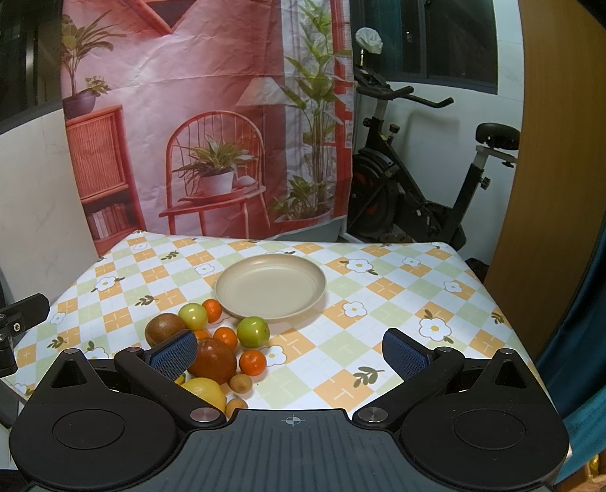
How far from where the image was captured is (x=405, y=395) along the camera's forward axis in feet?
0.20

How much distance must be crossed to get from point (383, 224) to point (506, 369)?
1.49 metres

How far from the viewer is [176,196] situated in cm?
98.6

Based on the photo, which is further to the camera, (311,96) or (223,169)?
(311,96)

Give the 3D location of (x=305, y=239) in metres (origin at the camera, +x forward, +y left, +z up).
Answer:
(1.467, -0.011, 0.034)

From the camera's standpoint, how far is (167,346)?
103 mm

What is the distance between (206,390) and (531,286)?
34.98 inches

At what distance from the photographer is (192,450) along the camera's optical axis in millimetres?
41

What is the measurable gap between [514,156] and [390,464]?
1.20 m

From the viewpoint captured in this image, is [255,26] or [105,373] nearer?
[105,373]

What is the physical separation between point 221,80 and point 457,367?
1.11m

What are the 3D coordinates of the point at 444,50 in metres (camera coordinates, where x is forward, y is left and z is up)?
(1.194, -0.813, 1.125)

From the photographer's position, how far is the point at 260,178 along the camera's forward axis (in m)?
1.17

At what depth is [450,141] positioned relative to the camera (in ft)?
4.23

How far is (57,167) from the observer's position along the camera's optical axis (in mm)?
847

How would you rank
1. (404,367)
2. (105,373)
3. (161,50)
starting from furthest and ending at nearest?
1. (161,50)
2. (404,367)
3. (105,373)

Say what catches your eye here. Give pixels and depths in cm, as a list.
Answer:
- russet-brown pear (164, 328): 34.1 cm
- yellow lemon (203, 391): 26.9 cm
- dark red-orange fruit (213, 360): 31.9 cm

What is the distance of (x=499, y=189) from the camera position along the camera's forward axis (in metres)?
1.14
